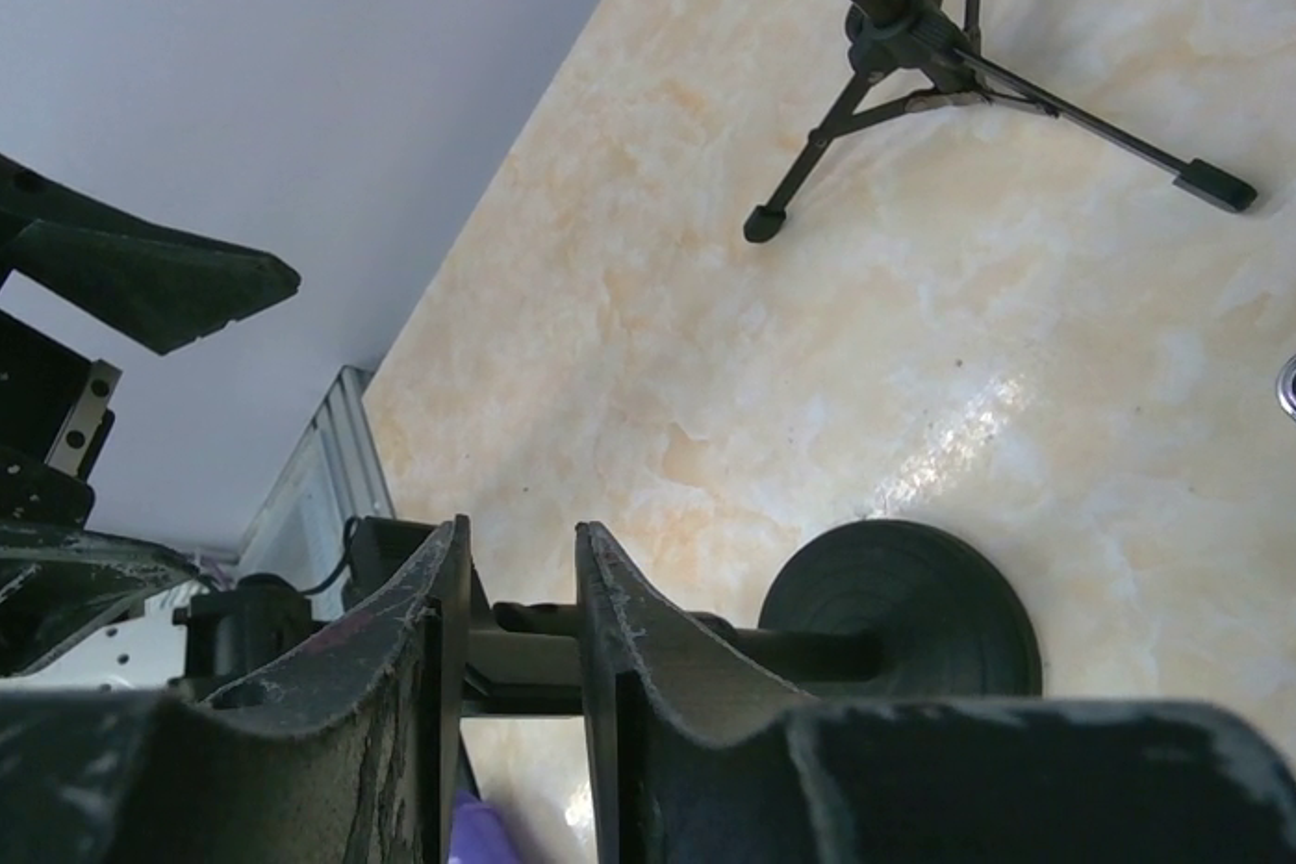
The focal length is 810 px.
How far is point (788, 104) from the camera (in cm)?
41.4
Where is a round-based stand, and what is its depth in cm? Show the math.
Location: (887, 584)
Opposite edges: (762, 608), (1022, 608)
Apparent span = 1022 − 762 = 260 px
True span ≈ 10.1 cm
Depth = focal length × true span / apparent span = 810 × 10.1 / 260 = 31.5 cm
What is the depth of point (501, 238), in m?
0.609
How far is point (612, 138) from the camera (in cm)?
52.6
